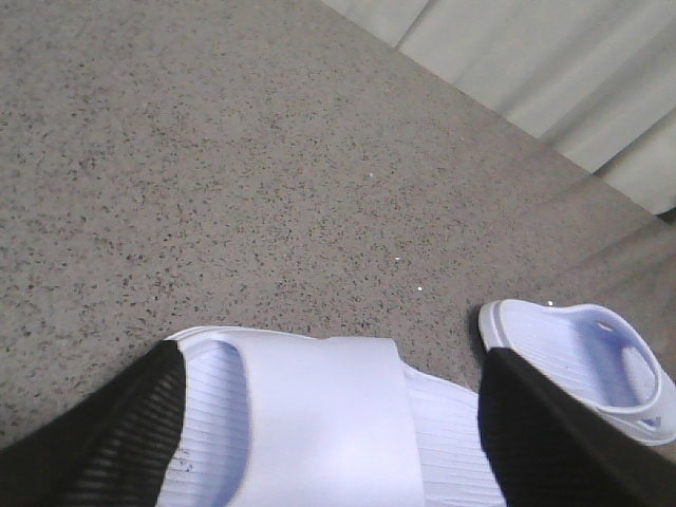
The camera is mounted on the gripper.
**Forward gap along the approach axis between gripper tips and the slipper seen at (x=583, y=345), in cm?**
28.9 cm.

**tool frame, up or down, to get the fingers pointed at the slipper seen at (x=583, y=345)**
Down.

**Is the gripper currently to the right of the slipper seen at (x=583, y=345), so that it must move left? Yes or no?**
no

